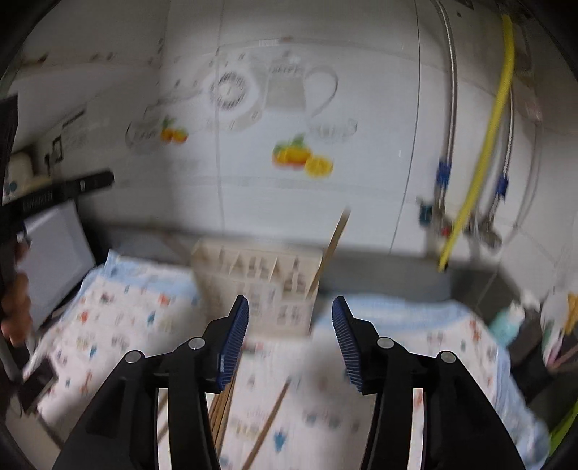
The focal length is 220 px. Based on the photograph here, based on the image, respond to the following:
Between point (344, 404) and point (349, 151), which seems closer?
point (344, 404)

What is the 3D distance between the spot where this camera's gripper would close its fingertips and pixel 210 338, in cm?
5.7

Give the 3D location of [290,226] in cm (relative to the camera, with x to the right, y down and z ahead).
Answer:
(0.4, -3.6, 40.9)

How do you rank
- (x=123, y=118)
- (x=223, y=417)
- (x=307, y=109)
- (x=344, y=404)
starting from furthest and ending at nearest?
(x=123, y=118)
(x=307, y=109)
(x=344, y=404)
(x=223, y=417)

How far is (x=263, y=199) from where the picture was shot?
1.274 feet

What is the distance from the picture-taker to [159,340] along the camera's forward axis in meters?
0.329

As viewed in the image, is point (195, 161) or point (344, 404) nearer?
point (344, 404)

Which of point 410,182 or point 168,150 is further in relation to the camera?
point 168,150

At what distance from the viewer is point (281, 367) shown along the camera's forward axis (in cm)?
31.1

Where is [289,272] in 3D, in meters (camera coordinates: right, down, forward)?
(0.002, 0.043, 0.352)

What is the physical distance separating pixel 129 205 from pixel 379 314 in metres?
0.623

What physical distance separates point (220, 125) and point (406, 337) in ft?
1.665

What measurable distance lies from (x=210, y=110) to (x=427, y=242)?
0.471 m

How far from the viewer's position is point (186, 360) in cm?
6.7

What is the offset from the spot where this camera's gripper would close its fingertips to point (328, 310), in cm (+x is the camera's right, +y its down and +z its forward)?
(7.8, 8.9, 28.5)

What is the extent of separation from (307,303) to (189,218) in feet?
0.979

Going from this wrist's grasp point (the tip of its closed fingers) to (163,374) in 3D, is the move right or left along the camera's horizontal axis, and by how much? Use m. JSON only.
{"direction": "left", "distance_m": 0.046}

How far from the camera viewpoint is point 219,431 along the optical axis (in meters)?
0.211

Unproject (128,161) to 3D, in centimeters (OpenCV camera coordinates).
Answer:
(-35.7, -18.8, 37.7)

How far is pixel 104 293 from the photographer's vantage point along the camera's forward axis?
40.1 cm

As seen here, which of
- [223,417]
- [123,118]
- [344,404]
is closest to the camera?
[223,417]

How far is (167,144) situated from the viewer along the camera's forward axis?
351mm

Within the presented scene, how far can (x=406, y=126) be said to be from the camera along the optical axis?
0.281 metres

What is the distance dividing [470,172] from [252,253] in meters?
0.416

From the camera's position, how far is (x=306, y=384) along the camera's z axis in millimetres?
287

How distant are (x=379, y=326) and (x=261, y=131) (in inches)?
16.05

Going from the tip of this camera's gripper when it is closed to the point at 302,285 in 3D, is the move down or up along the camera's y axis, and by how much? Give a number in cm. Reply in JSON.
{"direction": "down", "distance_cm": 2.8}
